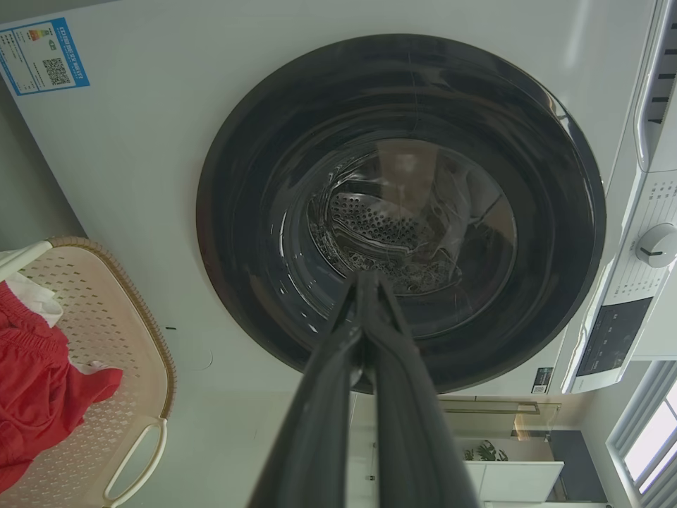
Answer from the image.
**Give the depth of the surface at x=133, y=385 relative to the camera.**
48.7 centimetres

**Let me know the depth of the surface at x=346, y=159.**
40.8 centimetres

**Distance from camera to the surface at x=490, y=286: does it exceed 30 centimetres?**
yes

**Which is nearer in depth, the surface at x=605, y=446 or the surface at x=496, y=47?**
the surface at x=496, y=47

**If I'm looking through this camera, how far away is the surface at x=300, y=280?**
50.6 centimetres

